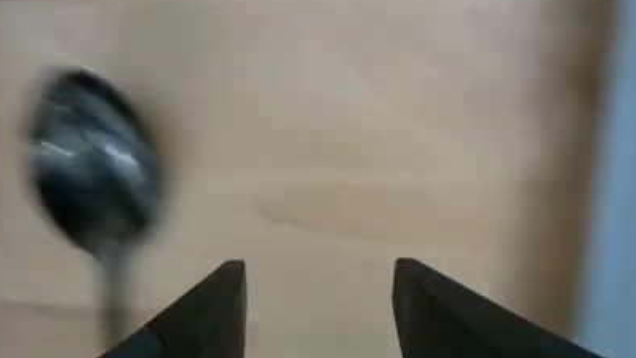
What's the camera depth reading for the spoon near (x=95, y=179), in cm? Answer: 14.1 cm
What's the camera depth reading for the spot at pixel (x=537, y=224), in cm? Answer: 16.2 cm
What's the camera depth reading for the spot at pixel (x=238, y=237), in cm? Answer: 16.6 cm
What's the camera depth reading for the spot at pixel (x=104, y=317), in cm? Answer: 16.8 cm
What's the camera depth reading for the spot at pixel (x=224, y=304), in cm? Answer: 8.1 cm
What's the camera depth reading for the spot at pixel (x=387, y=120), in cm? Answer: 16.2 cm
